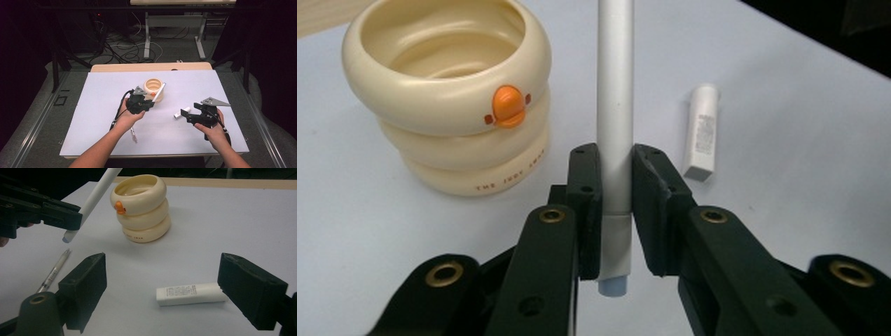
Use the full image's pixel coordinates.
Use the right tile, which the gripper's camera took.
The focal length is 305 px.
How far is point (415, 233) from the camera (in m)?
0.191
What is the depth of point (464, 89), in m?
0.134
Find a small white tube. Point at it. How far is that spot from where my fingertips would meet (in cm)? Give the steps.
Where the fingertips would meet: at (621, 173), depth ≈ 11.2 cm
Small white tube: at (702, 129), depth ≈ 24.3 cm
Forward = object depth - fingertip depth = 24.3 - 11.2 = 13.1 cm
Right of the fingertips ≈ 7.7 cm
Down from the fingertips ≈ -3.3 cm
Distance = sqrt(forward^2 + right^2 + down^2) = sqrt(13.1^2 + 7.7^2 + (-3.3)^2) = 15.5 cm
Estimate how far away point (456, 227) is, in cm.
19.6
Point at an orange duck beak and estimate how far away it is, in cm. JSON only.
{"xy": [510, 106], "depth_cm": 14.3}
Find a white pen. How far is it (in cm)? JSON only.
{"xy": [614, 105], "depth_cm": 9.0}
